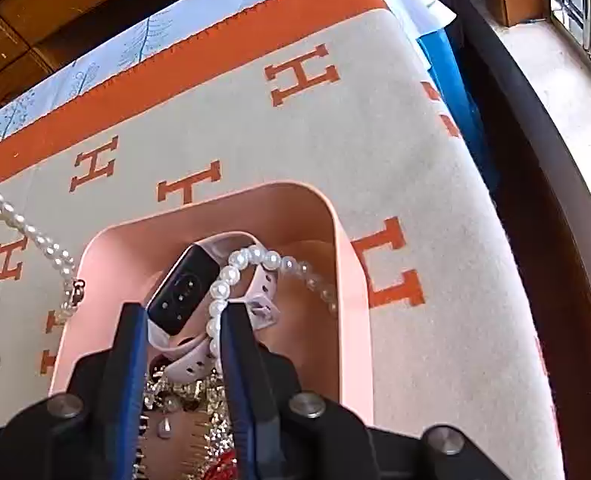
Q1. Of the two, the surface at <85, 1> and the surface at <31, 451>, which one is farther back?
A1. the surface at <85, 1>

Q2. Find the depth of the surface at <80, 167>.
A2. roughly 13.4 inches

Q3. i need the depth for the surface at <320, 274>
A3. roughly 7.7 inches

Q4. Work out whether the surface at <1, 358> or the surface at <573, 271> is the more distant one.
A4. the surface at <573, 271>

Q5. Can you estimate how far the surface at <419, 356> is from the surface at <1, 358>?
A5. roughly 10.3 inches

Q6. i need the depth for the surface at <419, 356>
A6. roughly 7.0 inches

